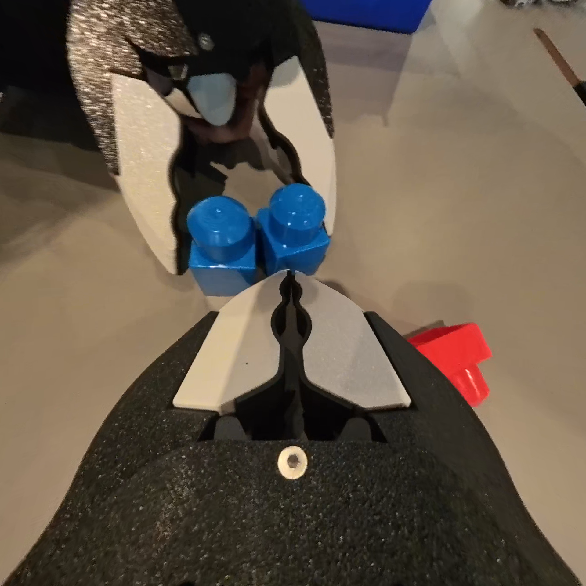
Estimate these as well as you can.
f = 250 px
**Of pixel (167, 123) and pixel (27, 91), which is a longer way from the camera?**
Pixel (27, 91)

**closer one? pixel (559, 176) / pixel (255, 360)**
Pixel (255, 360)

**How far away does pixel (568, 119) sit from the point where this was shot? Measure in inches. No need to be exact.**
About 11 in

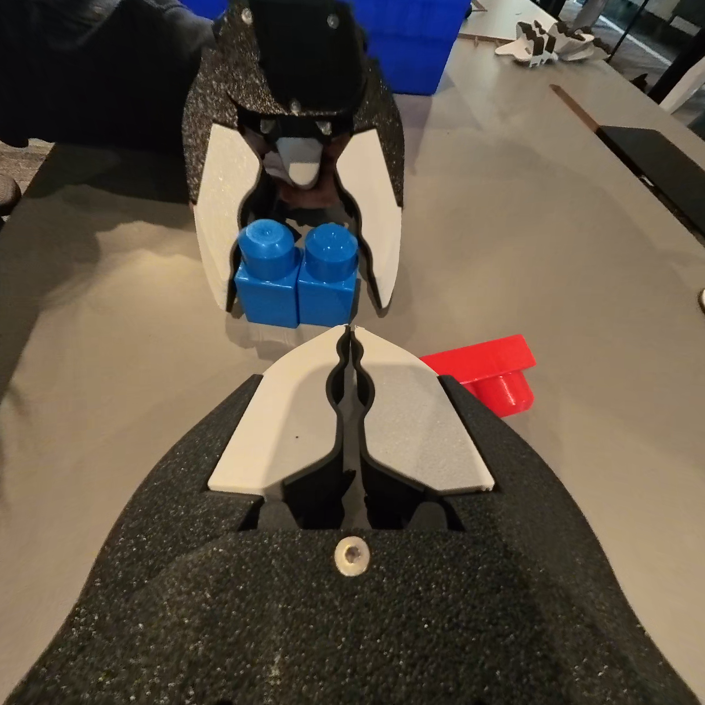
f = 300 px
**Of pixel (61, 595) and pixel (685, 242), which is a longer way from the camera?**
Pixel (685, 242)

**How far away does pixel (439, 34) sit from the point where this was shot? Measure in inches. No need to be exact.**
About 13 in

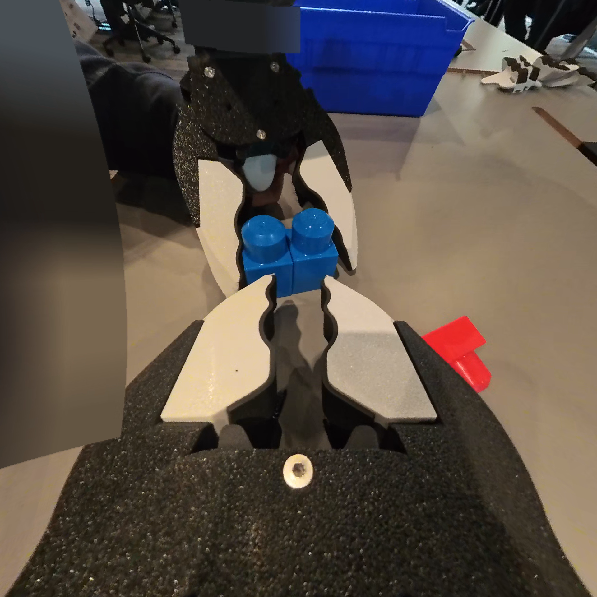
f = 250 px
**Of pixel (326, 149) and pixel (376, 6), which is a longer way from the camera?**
Pixel (376, 6)

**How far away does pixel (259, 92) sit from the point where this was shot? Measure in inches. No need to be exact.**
About 6 in

